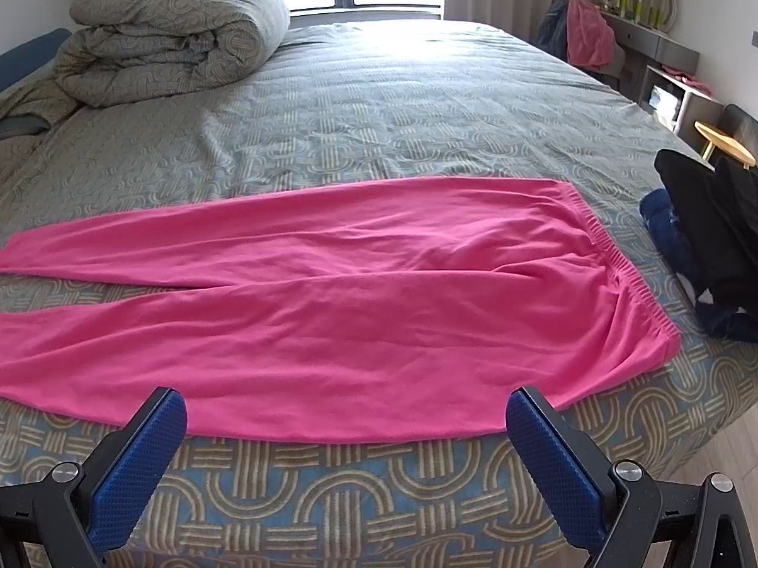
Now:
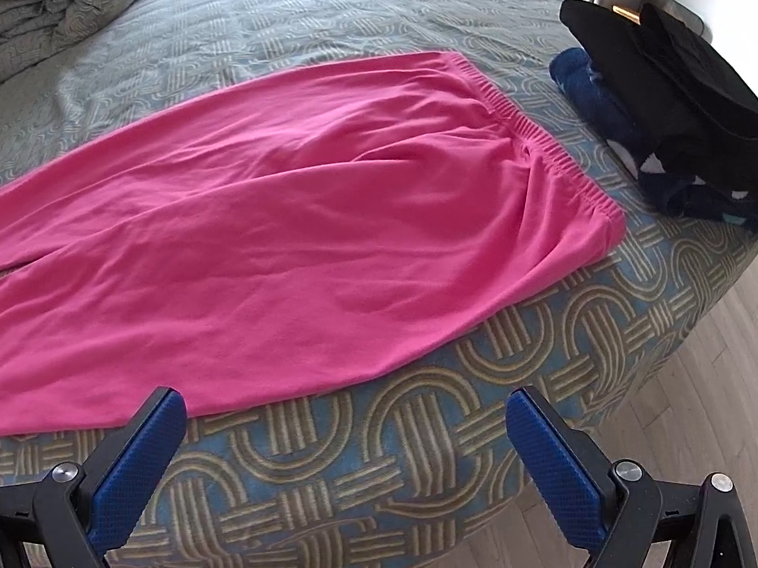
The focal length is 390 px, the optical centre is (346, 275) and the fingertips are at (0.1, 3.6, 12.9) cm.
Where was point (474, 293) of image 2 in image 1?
[570, 383]
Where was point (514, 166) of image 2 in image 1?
[607, 291]
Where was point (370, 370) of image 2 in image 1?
[496, 426]
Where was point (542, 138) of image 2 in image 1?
[629, 271]
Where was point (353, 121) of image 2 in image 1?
[492, 236]
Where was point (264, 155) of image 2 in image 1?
[424, 252]
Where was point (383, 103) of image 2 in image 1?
[513, 224]
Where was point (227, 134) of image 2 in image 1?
[387, 224]
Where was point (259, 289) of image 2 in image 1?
[420, 357]
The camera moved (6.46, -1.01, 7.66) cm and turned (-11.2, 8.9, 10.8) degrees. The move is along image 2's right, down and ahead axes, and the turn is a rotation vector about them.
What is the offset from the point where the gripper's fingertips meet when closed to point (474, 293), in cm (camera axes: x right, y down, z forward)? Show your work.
Same point in image 1: (570, 383)
Lens distortion: too large to triangulate
Depth by eye ~ 20.7 cm
Right of the camera ~ 7.1 cm
Down from the camera ~ 1.0 cm
From the fingertips = (right, down, depth) - fingertips = (7.1, 1.0, 20.7) - (0.1, 3.6, 12.9) = (7.0, -2.6, 7.8) cm
Between the fingers? no
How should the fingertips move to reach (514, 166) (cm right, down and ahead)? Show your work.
Same point in image 1: (607, 291)
Lens distortion: too large to triangulate
Depth by eye ~ 24.0 cm
Right of the camera ~ 11.4 cm
Down from the camera ~ -7.4 cm
From the fingertips = (right, down, depth) - fingertips = (11.4, -7.4, 24.0) - (0.1, 3.6, 12.9) = (11.3, -11.0, 11.1) cm
Between the fingers? no
